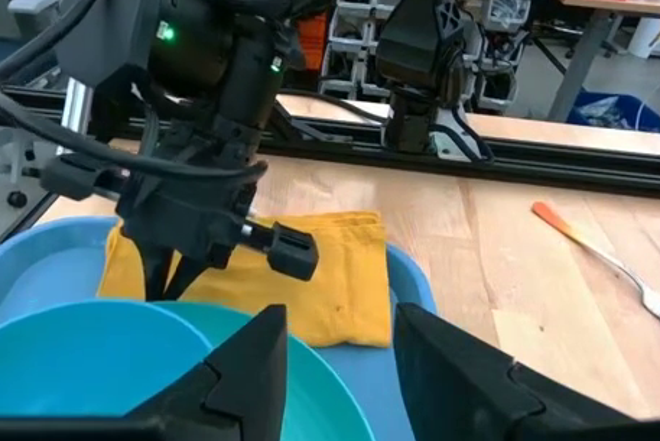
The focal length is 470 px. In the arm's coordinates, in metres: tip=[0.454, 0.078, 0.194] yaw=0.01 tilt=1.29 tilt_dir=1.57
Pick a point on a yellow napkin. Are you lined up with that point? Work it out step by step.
Yellow napkin: at (335, 275)
Going straight down, the gripper lands: below the image
Gap right in the image ~ 0.027 m
Gap up in the image ~ 0.208 m
Image right, in the arm's axes = (cos(yaw), sin(yaw)) = (cos(0.01), sin(0.01)) = (1.000, 0.010)
Image up, in the arm's axes = (-sin(yaw), cos(yaw)) = (-0.010, 1.000)
Move = gap right * image right + gap up * image up = 0.027 * (1.000, 0.010) + 0.208 * (-0.010, 1.000) = (0.025, 0.208) m
Goal = tip + move = (0.454, 0.078) + (0.025, 0.208) = (0.479, 0.286) m
Length of the move = sqrt(0.025**2 + 0.208**2) = 0.209 m
Lined up (within 0.02 m)? 0.209 >= 0.02, so no
